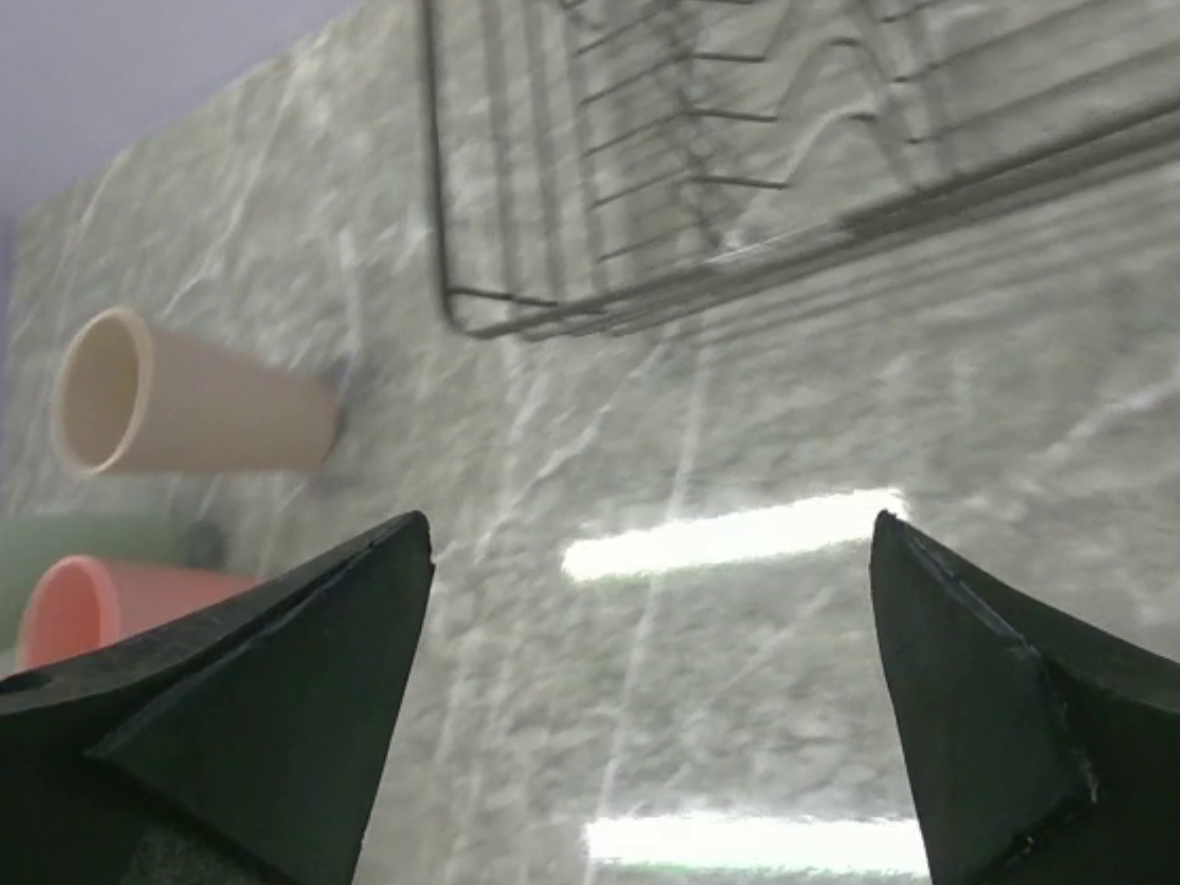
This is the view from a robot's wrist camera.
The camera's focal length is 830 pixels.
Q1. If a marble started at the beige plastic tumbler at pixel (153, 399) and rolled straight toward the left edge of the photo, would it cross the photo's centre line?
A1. No.

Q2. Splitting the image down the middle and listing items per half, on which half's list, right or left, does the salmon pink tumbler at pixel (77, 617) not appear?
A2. Right.

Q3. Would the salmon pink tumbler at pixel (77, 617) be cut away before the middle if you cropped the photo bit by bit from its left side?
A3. Yes.

